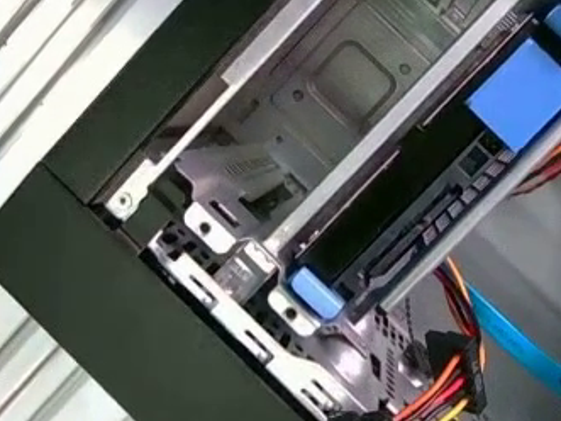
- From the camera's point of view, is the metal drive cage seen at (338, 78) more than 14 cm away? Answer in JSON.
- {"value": true}
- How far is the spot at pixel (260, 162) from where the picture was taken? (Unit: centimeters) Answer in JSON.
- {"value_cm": 31.3}
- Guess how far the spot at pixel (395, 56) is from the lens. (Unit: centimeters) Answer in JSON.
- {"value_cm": 33.8}
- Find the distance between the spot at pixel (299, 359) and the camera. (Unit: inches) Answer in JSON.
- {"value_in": 7.6}
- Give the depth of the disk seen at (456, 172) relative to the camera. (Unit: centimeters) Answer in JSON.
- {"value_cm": 19.4}
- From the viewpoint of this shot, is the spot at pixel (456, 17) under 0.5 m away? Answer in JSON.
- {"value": true}
